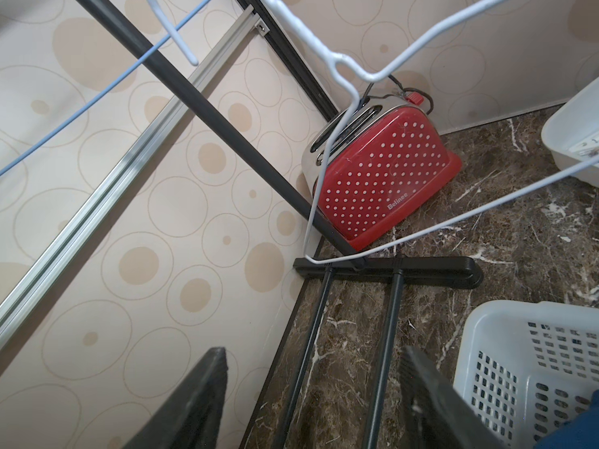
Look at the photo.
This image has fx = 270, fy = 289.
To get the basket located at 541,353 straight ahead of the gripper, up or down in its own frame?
Down.
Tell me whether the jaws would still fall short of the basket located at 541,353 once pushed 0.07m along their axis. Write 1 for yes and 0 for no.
1
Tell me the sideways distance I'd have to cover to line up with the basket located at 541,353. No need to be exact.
Right by 0.24m.
